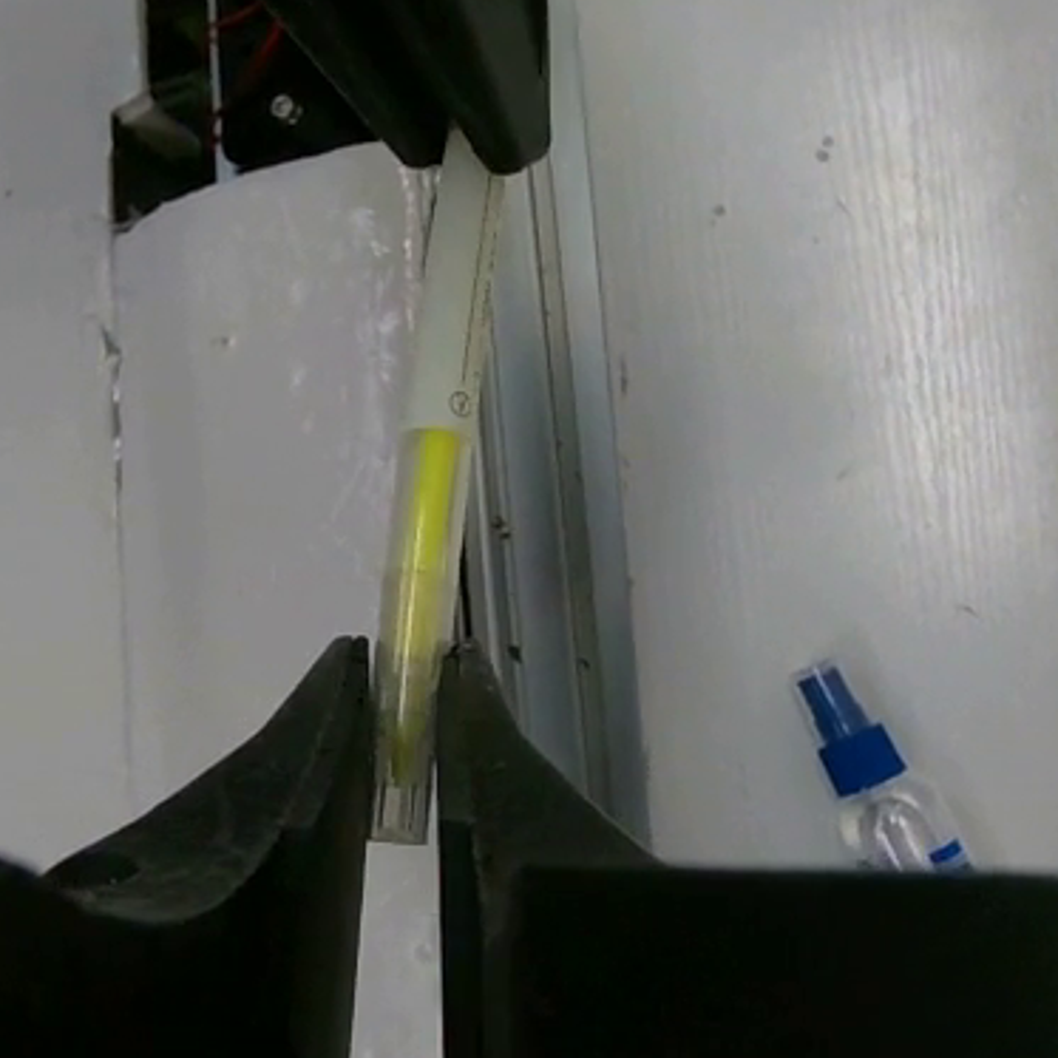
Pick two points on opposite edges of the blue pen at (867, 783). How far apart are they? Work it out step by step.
Real size ≈ 2.6 cm
Edges: (839, 806), (902, 757)
Size in pixels = √((902 - 839)² + (806 - 757)²) = 80 px
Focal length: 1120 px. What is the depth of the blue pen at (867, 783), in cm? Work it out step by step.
Depth = focal length × real size / size in pixels = 1120 × 2.6 / 80 = 36.4 cm
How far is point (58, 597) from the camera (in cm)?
49.0
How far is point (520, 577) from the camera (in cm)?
41.7
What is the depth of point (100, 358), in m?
0.496
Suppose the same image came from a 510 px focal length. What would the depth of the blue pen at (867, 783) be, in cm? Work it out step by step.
Depth = focal length × real size / size in pixels = 510 × 2.6 / 80 = 16.6 cm
